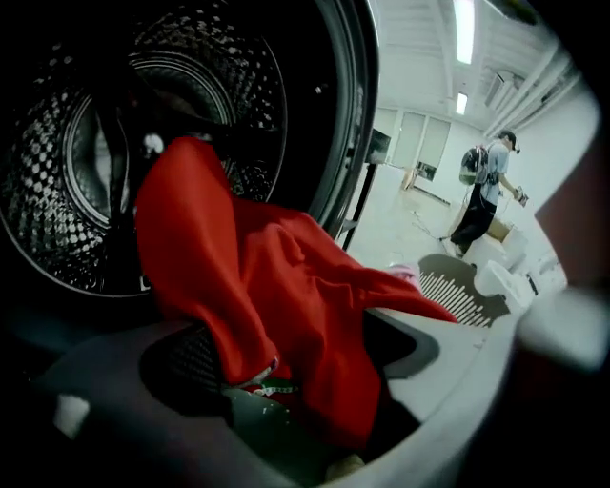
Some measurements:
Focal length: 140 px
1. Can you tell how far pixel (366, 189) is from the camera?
~743 millimetres
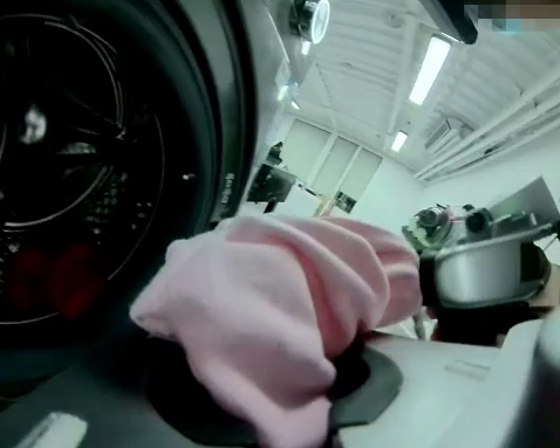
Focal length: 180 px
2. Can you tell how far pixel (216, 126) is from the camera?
~165 millimetres
